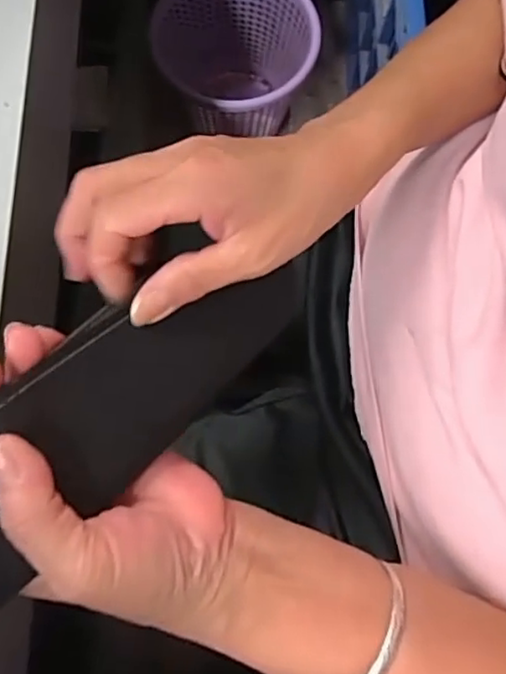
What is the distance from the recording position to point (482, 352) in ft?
1.068

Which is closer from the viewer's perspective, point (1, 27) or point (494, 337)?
point (494, 337)

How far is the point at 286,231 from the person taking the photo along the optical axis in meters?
0.286

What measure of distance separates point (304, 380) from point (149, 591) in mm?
307

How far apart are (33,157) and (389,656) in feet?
1.739

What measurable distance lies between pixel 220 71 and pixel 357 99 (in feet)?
2.977

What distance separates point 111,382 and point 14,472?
0.079 m

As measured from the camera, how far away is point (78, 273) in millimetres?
301

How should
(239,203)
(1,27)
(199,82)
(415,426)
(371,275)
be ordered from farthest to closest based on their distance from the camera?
(199,82)
(1,27)
(371,275)
(415,426)
(239,203)

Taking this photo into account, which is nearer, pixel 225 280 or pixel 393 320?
pixel 225 280

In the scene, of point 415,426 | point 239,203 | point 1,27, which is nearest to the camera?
point 239,203

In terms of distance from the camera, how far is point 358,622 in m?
0.324

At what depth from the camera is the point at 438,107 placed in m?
0.337

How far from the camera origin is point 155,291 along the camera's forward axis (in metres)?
0.287

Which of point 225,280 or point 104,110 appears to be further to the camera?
point 104,110

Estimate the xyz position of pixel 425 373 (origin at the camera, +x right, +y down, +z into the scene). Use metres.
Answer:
(0.095, 0.016, 0.362)

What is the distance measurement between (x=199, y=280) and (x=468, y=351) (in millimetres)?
145

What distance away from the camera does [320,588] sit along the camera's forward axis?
0.326 m

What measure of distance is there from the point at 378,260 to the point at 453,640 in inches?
8.17

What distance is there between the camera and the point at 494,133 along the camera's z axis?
0.313 meters

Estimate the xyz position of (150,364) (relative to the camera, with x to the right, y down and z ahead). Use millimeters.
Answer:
(-52, 11, 329)

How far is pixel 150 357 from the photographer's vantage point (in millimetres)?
329

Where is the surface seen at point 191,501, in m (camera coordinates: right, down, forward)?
(-0.028, 0.069, 0.307)
